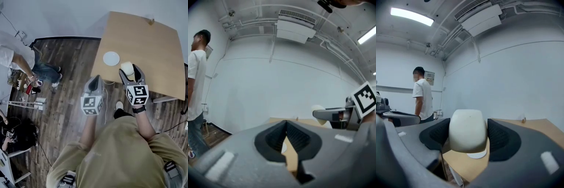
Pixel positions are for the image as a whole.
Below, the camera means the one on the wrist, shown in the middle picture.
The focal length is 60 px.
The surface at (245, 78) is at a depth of 105.8 cm.
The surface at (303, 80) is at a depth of 120.5 cm.
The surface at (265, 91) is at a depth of 108.6 cm.
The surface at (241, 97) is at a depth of 101.2 cm.
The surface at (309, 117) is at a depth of 113.3 cm.
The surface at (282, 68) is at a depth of 117.6 cm.
